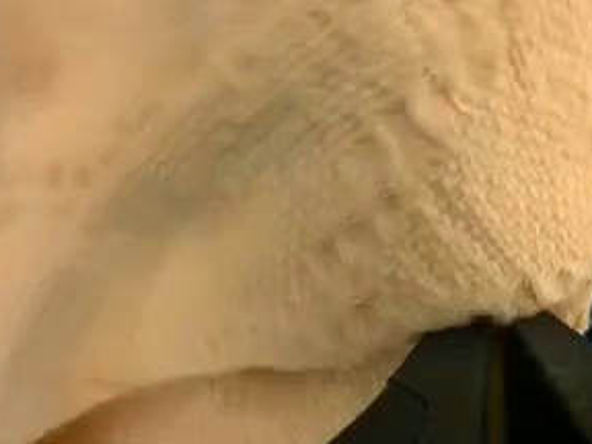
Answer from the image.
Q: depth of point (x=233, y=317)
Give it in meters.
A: 0.115m.
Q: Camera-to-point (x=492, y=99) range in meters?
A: 0.091m.
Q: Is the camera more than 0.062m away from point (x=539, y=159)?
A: Yep.
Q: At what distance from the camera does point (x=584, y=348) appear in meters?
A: 0.076m.
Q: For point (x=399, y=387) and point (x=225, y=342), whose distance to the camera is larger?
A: Point (x=225, y=342).
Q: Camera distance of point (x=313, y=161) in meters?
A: 0.103m.
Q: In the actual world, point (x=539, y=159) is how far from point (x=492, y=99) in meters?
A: 0.011m.
